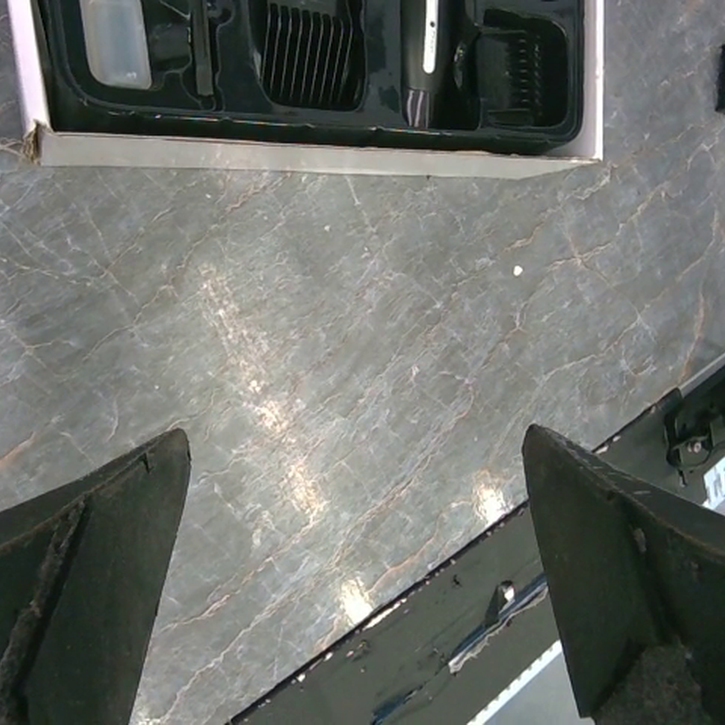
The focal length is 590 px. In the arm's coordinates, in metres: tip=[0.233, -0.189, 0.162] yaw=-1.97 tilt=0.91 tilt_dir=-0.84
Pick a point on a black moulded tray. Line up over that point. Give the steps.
Black moulded tray: pixel (304, 74)
Going straight down, the gripper lands at: (204, 378)
Gap right in the image ≈ 0.030 m
Gap up in the image ≈ 0.128 m
Image right, in the arm's axes = (cos(yaw), sin(yaw)) = (cos(-1.97), sin(-1.97)) = (-0.389, -0.921)
Image up, in the arm's axes = (-sin(yaw), cos(yaw)) = (0.921, -0.389)
Move = gap right × image right + gap up × image up = 0.030 × (-0.389, -0.921) + 0.128 × (0.921, -0.389) = (0.106, -0.077) m
New position = tip + move = (0.233, -0.189) + (0.106, -0.077) = (0.339, -0.266) m
Length of the move = √(0.106² + (-0.077)²) = 0.131 m
Already lined up (within 0.02 m)? 0.131 ≥ 0.02, so no
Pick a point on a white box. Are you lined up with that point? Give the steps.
White box: pixel (49, 147)
Going straight down, the gripper lands at: (204, 378)
Gap right in the image ≈ -0.064 m
Gap up in the image ≈ 0.091 m
Image right, in the arm's axes = (cos(yaw), sin(yaw)) = (cos(-1.97), sin(-1.97)) = (-0.389, -0.921)
Image up, in the arm's axes = (-sin(yaw), cos(yaw)) = (0.921, -0.389)
Move = gap right × image right + gap up × image up = -0.064 × (-0.389, -0.921) + 0.091 × (0.921, -0.389) = (0.109, 0.024) m
New position = tip + move = (0.233, -0.189) + (0.109, 0.024) = (0.342, -0.165) m
Length of the move = √(0.109² + 0.024²) = 0.112 m
Lined up (within 0.02 m)? 0.112 ≥ 0.02, so no
